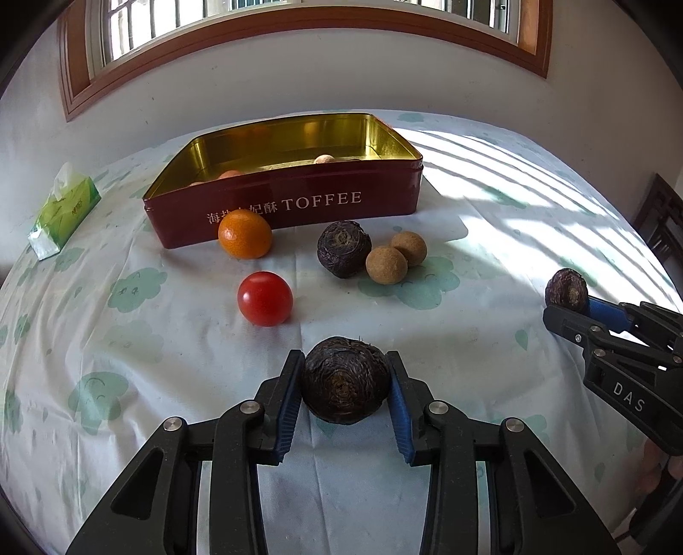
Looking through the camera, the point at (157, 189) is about 18 cm away.
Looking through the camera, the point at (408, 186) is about 19 cm away.
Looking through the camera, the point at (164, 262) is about 18 cm away.
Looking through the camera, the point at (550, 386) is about 11 cm away.
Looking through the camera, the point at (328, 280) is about 17 cm away.
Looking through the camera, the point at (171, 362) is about 13 cm away.
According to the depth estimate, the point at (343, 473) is 9 cm from the camera.
